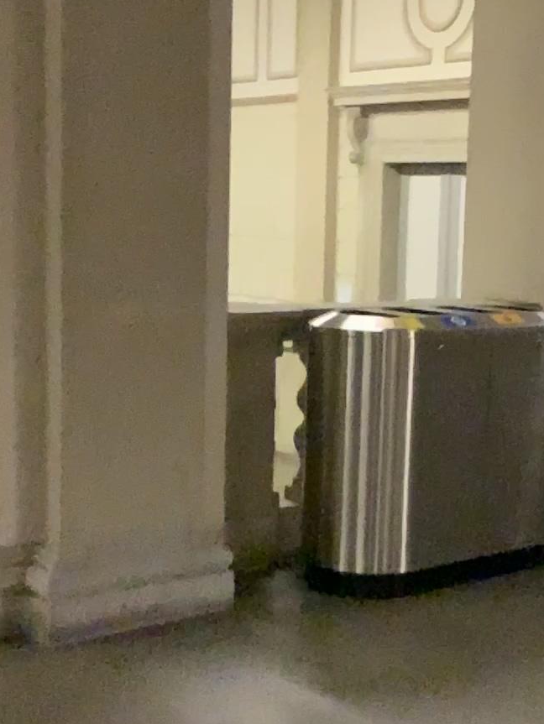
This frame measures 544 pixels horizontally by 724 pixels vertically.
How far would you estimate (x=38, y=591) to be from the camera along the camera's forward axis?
4315 mm

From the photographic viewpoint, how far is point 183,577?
458cm

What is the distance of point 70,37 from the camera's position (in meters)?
4.18

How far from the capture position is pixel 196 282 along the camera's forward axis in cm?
456

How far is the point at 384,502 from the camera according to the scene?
4730 millimetres

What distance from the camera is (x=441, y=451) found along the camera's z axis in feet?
16.2

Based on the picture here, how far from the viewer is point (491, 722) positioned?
370cm

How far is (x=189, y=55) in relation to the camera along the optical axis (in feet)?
14.6

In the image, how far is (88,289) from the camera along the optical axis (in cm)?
429
